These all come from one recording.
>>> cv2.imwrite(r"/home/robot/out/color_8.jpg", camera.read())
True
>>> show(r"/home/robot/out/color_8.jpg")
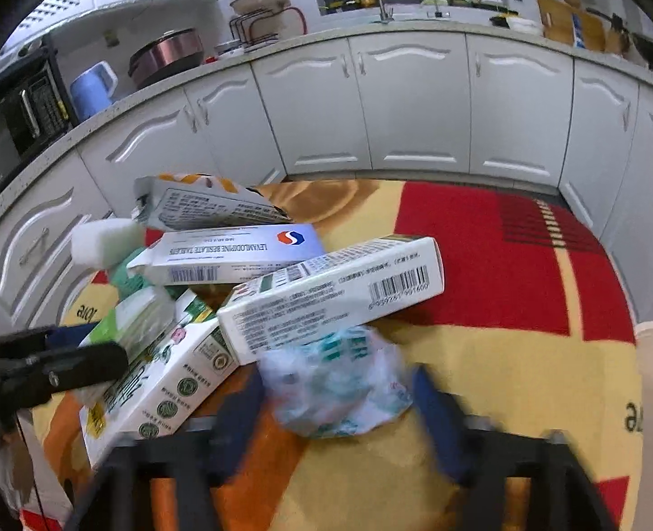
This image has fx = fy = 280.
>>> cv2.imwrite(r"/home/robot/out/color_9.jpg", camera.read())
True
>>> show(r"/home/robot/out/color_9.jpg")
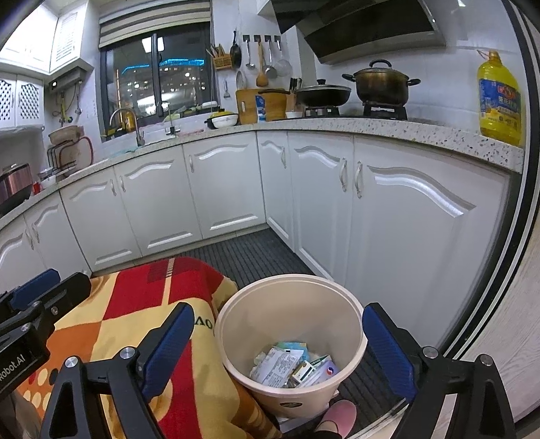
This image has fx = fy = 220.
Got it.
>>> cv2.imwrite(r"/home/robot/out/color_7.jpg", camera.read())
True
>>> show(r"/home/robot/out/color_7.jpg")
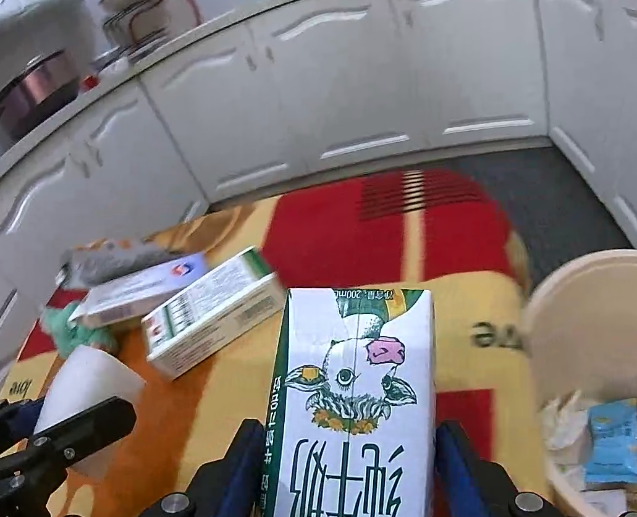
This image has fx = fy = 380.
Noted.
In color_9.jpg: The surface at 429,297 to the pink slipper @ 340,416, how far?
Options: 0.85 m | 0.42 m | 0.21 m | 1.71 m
0.42 m
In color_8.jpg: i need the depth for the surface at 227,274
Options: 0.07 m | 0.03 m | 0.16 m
0.16 m
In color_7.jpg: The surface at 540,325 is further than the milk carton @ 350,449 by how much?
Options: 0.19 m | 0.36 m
0.19 m
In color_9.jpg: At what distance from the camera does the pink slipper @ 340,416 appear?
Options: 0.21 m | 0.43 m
0.43 m
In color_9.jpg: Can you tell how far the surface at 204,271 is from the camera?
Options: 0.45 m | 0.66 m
0.45 m
